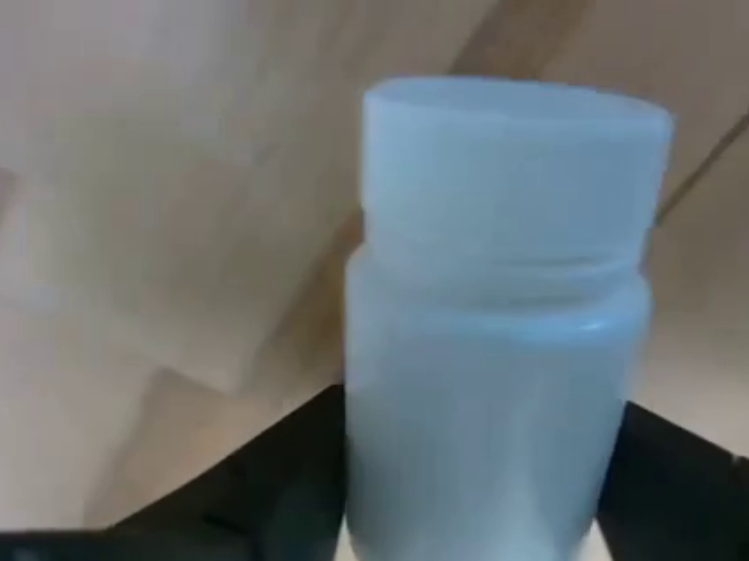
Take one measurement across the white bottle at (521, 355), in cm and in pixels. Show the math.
Physical size ≈ 3.9 cm
Edges: (346, 337), (632, 367)
Apparent size = √((632 − 346)² + (367 − 337)²) = 288 px
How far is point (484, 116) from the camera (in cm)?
6.1
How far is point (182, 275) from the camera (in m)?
0.088
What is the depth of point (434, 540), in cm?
8.3
